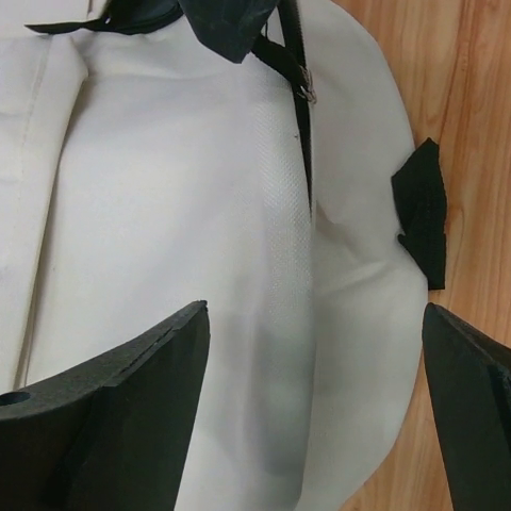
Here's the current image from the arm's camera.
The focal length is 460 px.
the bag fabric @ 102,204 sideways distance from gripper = Left 9.5 cm
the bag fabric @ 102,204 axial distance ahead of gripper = 6.7 cm
